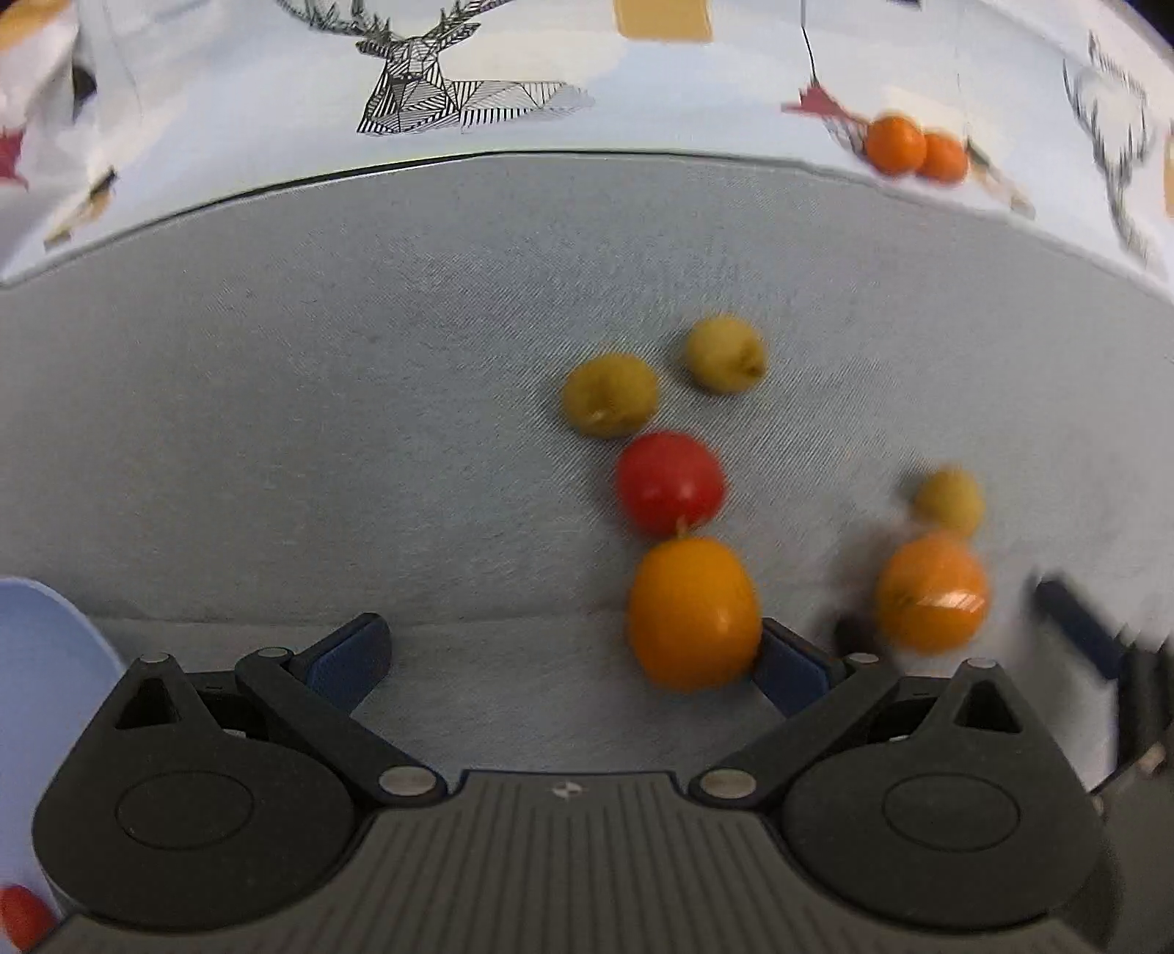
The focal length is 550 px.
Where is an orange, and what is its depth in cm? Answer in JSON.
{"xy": [695, 617], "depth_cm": 12.5}
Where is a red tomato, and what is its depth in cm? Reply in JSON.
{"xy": [670, 481], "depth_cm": 14.4}
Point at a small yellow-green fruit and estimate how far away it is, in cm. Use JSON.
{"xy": [609, 395], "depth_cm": 15.6}
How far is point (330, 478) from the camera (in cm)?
16.1
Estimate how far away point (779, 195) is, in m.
0.21
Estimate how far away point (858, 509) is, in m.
0.16
